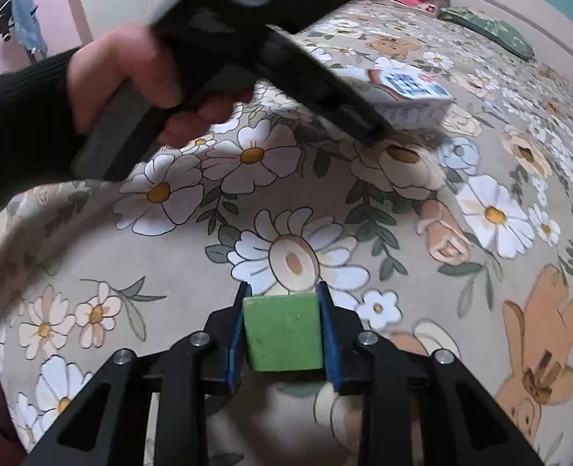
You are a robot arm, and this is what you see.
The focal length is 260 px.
The depth at the green block at (283,333) is nine centimetres.
From the lens, the spot at pixel (180,259) is about fourteen centimetres away.
The range from the camera to the spot at pixel (329,438) is eight centimetres.
The spot at pixel (149,300) is at a depth of thirteen centimetres.
